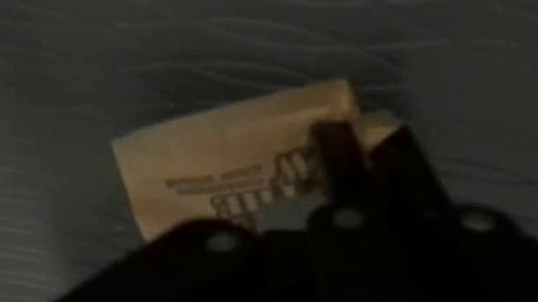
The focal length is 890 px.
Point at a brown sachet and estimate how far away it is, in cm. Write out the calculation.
Pixel: (203, 160)
Edge pixels: (128, 201), (397, 131)
Apparent span = sqrt((397 - 128)**2 + (201 - 131)**2) = 278 px
Actual span ~ 5.2 cm
Depth = focal length * actual span / apparent span = 890 * 5.2 / 278 = 16.6 cm
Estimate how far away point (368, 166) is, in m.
0.151
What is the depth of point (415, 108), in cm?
16.7
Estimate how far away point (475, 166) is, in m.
0.175
